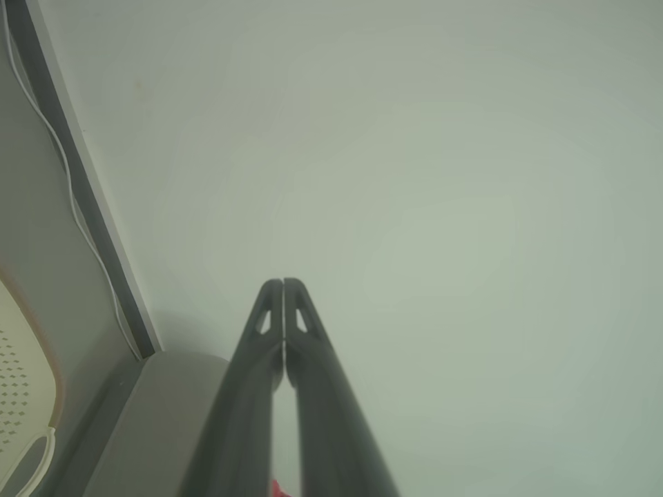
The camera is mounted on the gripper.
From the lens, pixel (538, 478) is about 49 inches away.
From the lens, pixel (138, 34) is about 23 inches away.
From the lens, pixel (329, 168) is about 28 inches away.
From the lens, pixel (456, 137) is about 28 inches away.
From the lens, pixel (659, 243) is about 32 inches away.
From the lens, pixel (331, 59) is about 25 inches away.
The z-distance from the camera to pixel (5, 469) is 14 inches.
